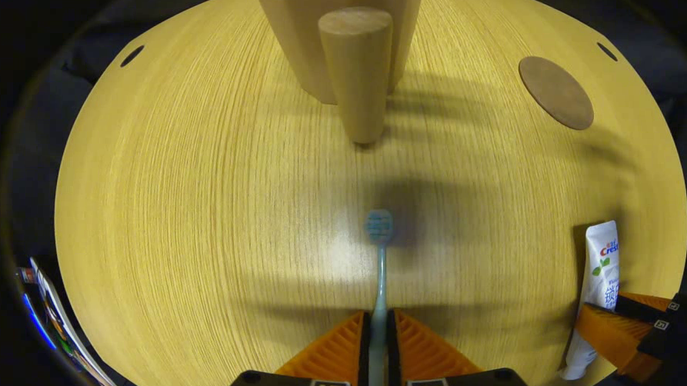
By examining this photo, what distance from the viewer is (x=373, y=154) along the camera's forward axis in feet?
0.57

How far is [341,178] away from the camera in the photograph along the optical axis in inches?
6.80

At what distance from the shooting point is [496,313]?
143mm

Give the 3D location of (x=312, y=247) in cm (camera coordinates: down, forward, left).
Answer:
(4.2, 16.6, 2.2)

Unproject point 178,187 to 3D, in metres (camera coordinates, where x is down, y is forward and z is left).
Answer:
(-0.010, 0.186, 0.150)

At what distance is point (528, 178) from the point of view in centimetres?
15.8

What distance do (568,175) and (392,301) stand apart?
0.650ft

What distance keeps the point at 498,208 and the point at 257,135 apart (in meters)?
0.20

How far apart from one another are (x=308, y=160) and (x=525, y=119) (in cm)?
18.8

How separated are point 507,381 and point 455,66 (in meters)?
0.25

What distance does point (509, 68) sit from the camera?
176mm

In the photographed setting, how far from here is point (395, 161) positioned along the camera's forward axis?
0.17 m

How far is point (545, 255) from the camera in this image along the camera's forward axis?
0.14m

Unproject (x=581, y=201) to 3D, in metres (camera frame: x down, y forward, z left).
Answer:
(0.001, 0.145, -0.213)

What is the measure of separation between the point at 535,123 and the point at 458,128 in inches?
3.29

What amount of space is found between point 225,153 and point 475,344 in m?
0.27

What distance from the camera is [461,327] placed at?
0.14 m

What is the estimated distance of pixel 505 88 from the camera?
172 mm

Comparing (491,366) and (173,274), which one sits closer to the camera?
(491,366)
